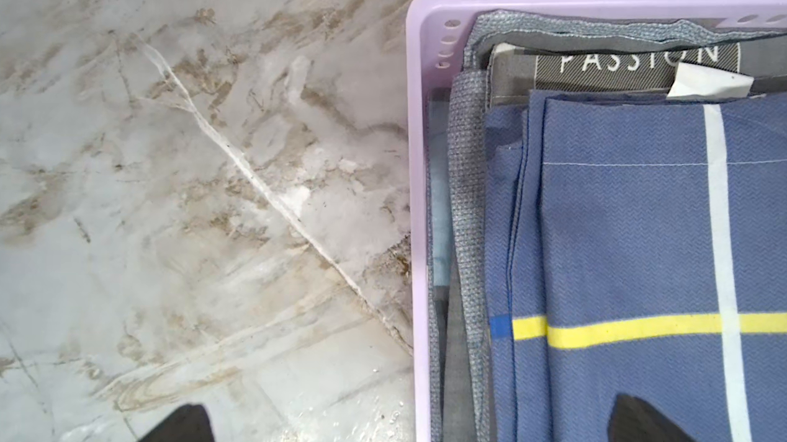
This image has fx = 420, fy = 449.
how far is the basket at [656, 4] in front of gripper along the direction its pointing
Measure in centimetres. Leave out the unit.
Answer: 15
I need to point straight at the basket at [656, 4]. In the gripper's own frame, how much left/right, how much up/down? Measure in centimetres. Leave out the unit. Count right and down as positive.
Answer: 11, -7
